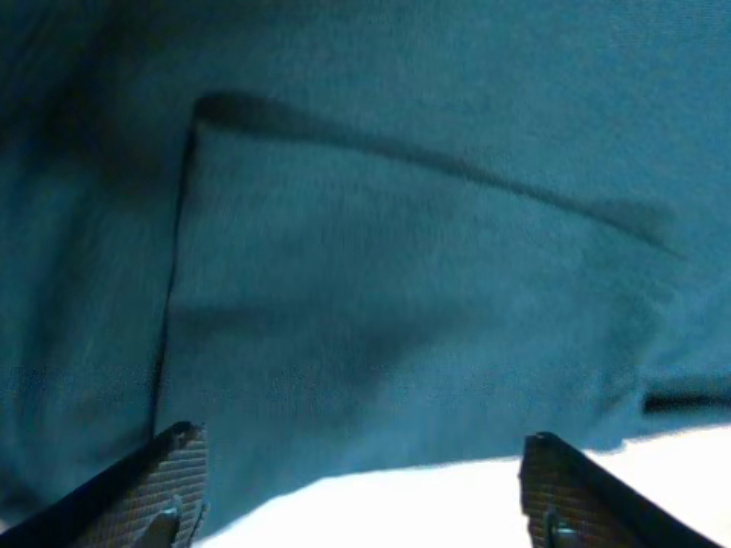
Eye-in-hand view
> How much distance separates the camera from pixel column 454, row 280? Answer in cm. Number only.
15.5
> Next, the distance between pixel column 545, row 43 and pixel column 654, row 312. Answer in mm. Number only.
109
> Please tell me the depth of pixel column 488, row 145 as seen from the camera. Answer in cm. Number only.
13.7
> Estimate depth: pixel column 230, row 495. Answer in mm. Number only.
176
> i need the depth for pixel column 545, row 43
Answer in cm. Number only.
12.6
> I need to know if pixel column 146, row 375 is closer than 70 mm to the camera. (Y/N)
N.
